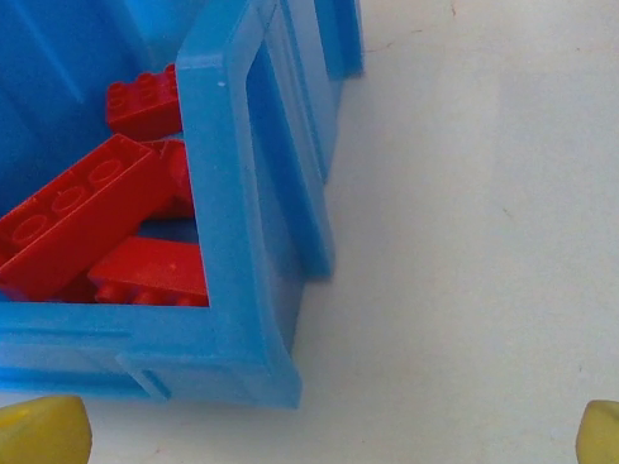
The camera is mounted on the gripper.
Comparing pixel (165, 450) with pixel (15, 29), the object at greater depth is pixel (15, 29).
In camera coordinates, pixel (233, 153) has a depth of 0.102m.
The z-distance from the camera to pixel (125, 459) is 0.165m.
